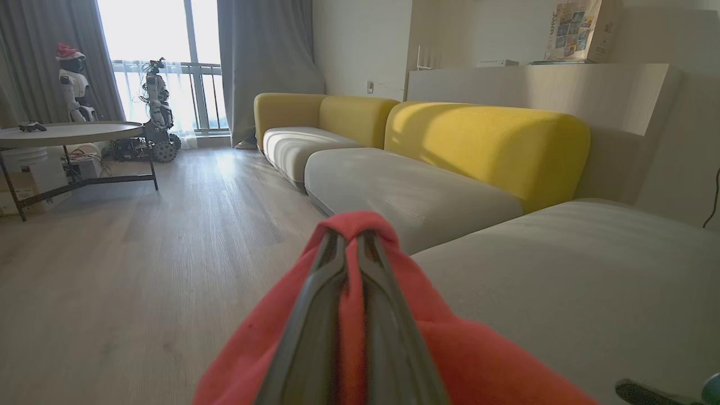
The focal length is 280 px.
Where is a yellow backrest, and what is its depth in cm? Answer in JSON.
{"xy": [518, 148], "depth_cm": 113.4}
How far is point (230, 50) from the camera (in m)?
3.092
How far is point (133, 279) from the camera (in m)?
1.039
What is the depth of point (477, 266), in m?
0.592
